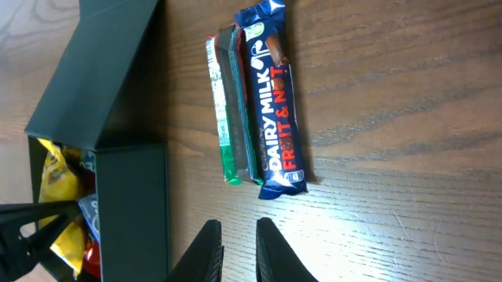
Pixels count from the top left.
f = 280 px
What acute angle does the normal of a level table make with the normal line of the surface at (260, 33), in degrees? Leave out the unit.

12

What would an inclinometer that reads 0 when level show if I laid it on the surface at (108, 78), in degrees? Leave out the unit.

27

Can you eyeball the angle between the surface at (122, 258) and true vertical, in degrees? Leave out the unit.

2

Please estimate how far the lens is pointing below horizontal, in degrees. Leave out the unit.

54

